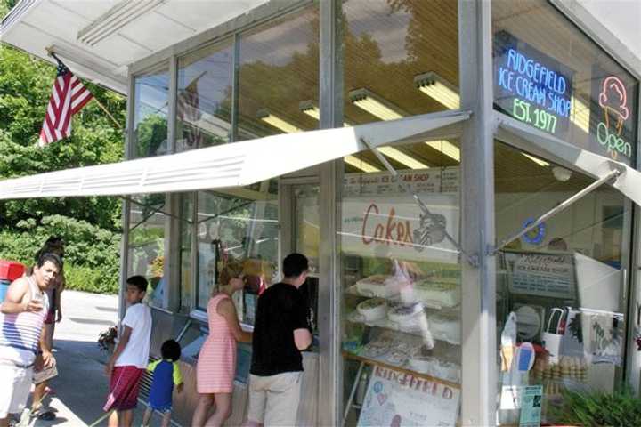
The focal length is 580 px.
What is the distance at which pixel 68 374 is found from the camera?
23.6ft

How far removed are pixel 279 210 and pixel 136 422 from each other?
2449 millimetres

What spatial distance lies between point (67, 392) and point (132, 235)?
2.31 metres

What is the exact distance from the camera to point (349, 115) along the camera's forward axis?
465 cm

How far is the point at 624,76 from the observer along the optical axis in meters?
5.43

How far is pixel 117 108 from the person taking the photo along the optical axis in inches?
790

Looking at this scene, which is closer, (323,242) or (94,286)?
(323,242)

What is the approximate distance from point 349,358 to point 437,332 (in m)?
0.86

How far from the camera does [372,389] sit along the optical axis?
429 centimetres

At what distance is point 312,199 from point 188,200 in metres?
2.20

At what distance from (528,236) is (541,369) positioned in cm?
99

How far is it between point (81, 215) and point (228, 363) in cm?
1640

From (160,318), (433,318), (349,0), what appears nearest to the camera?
(433,318)

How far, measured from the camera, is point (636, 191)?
153 inches

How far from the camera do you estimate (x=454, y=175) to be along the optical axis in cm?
379

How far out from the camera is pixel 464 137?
3.63m

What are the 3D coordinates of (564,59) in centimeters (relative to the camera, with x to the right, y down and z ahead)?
(193, -122, 460)

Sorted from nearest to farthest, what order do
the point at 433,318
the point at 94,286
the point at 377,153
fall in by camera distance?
the point at 377,153 → the point at 433,318 → the point at 94,286

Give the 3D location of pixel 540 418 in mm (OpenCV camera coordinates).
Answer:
(1562, 1455, 4121)

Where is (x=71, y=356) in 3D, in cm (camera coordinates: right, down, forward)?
(-356, 205, 832)

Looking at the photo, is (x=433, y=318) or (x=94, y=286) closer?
(x=433, y=318)

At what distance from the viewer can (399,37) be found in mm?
4391
